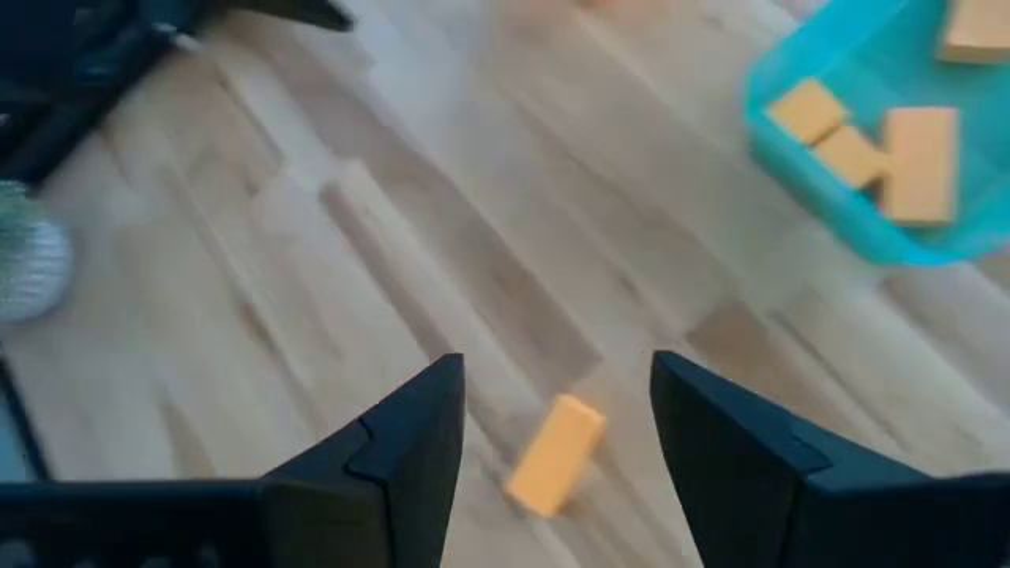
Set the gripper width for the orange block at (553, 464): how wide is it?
approximately 3.0 centimetres
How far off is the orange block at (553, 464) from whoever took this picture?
approximately 28.0 centimetres
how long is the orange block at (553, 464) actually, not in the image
approximately 6.5 centimetres
